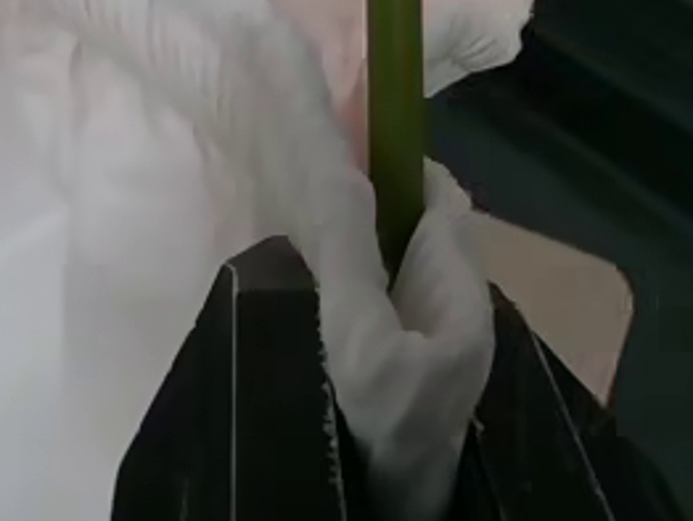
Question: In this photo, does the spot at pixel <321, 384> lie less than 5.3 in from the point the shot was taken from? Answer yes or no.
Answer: Yes.

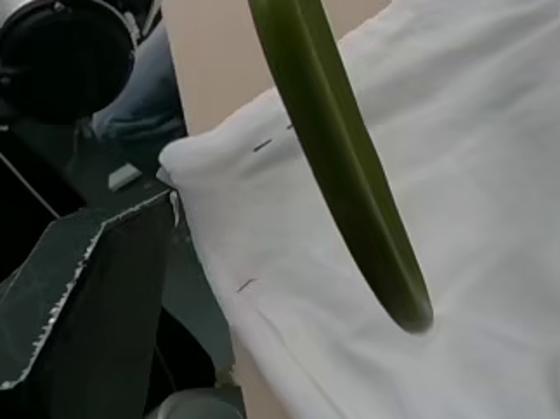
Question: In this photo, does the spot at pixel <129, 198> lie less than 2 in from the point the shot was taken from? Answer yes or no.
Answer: No.

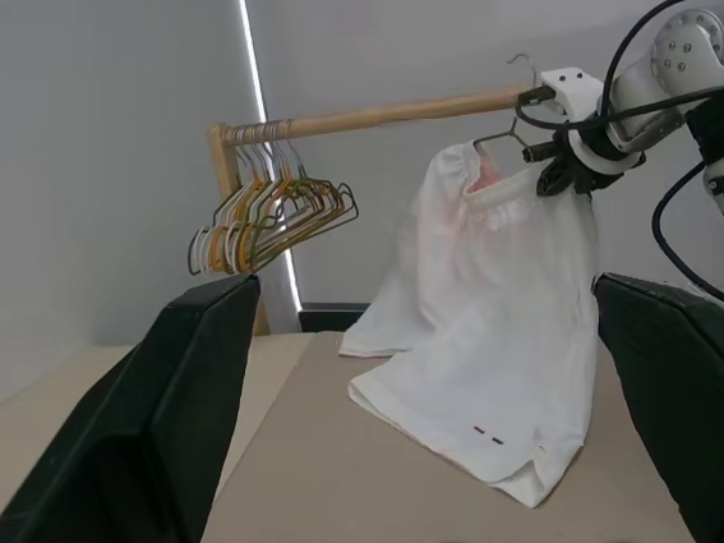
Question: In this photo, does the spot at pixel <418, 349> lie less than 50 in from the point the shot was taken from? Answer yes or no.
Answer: Yes.

